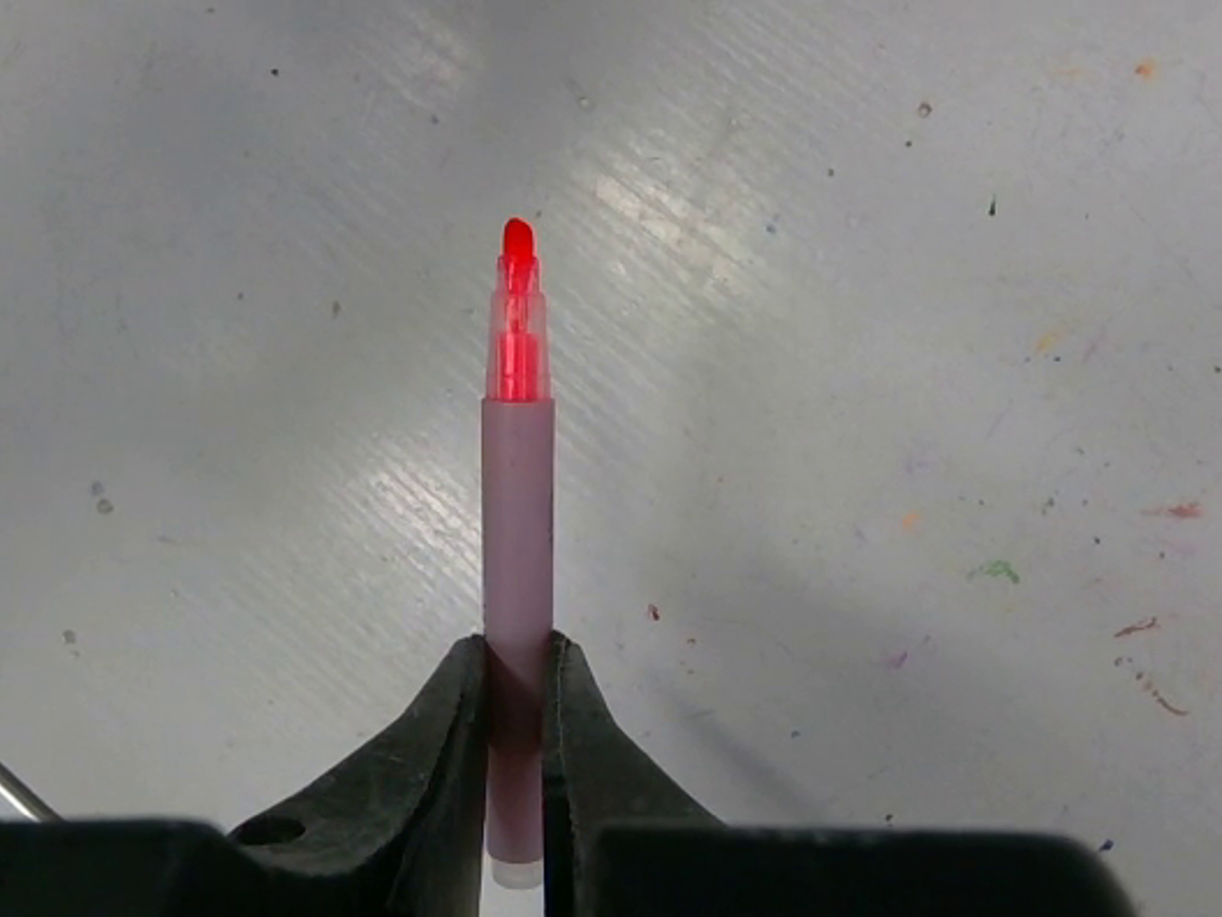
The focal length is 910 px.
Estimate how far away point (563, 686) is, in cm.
12.2
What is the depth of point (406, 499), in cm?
22.8
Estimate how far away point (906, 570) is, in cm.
20.8
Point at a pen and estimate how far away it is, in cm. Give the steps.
Position in the image: (519, 387)
Opposite edges: (484, 552), (551, 552)
Apparent span = 551 - 484 = 67 px
Actual span ~ 1.0 cm
Depth = focal length * actual span / apparent span = 910 * 1.0 / 67 = 13.6 cm
